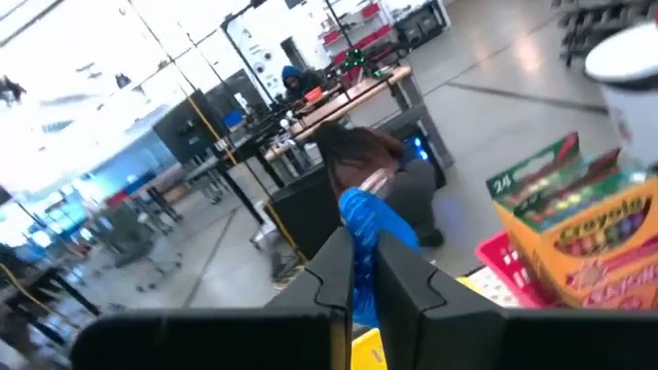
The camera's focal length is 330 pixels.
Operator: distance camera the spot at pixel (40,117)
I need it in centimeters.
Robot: 396.3 cm.
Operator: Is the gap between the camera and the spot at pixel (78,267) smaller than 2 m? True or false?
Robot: False.
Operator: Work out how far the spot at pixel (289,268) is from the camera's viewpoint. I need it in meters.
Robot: 2.626 m.
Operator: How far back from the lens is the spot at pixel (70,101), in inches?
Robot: 156.2 in.
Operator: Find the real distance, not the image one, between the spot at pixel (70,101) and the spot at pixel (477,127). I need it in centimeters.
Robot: 461.6 cm.
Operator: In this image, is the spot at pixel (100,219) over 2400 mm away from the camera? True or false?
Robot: True.
